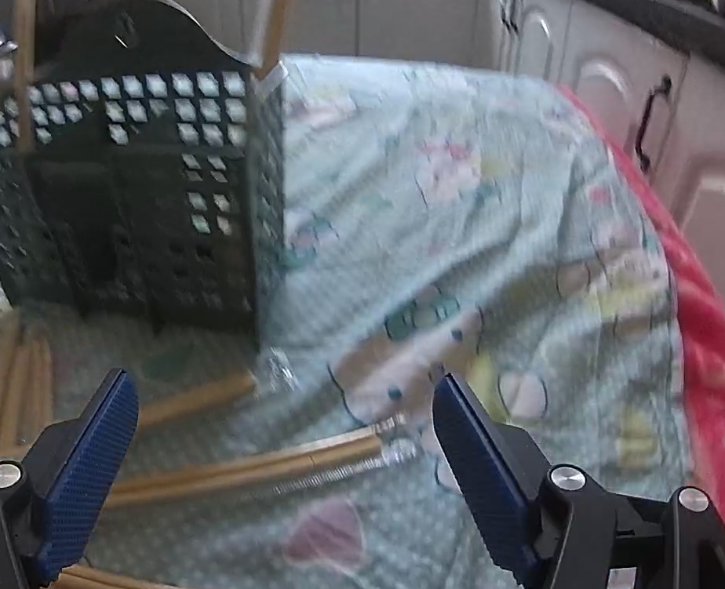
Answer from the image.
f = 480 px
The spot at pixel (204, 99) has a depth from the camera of 9 in.
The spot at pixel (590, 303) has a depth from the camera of 11 in.
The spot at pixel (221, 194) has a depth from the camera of 7 in.
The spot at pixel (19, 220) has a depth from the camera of 8 in.
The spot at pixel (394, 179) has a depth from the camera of 14 in.
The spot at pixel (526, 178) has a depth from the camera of 15 in.
